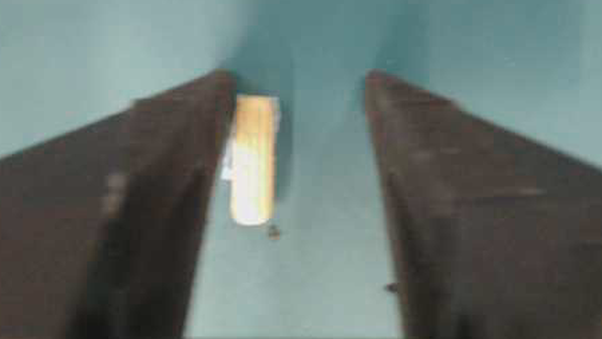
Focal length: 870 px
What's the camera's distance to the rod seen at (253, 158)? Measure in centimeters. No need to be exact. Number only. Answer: 15
